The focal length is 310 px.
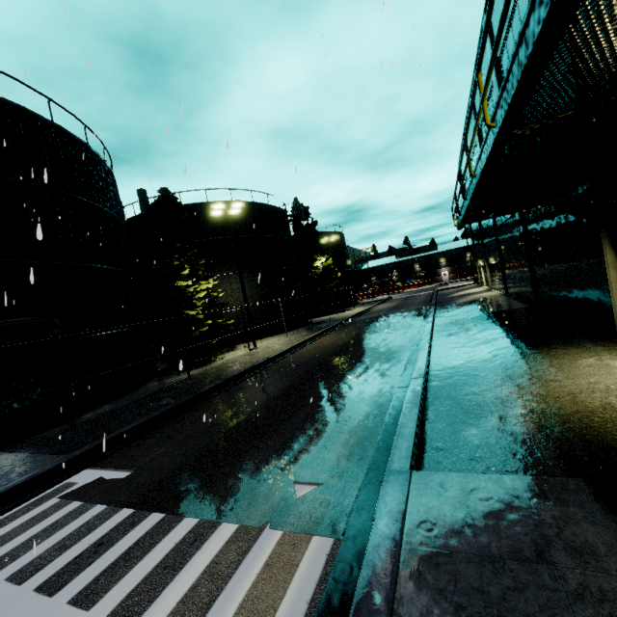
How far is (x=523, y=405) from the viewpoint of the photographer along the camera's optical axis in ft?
20.3

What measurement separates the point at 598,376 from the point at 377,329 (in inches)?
541

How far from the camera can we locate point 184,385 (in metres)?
14.1

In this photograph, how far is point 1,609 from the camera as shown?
11.8ft

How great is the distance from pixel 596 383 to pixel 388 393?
165 inches

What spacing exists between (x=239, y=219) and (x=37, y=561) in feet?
83.2

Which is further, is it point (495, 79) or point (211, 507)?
point (495, 79)

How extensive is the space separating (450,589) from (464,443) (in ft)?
10.8

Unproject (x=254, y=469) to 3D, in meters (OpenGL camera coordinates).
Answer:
(-0.99, -2.93, -5.63)

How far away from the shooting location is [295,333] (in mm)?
26500

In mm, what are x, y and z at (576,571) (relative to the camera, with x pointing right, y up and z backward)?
(2176, -2137, -2510)

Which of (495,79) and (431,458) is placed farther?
(495,79)

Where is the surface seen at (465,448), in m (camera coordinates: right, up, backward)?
(2.70, -2.41, -5.31)

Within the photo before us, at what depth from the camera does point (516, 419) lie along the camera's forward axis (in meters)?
5.79

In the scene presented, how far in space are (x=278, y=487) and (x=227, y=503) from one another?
0.81m

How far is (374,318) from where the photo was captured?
26.6 metres

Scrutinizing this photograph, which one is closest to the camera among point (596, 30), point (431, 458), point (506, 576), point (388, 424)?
point (506, 576)

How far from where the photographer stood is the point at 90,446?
769 centimetres

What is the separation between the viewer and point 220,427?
8.05 m

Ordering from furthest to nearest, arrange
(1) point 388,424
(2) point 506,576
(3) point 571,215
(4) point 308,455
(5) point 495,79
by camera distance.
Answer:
(5) point 495,79, (3) point 571,215, (1) point 388,424, (4) point 308,455, (2) point 506,576

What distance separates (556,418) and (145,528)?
6.89 m

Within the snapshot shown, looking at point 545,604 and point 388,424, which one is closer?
point 545,604

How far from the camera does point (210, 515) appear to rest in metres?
4.56
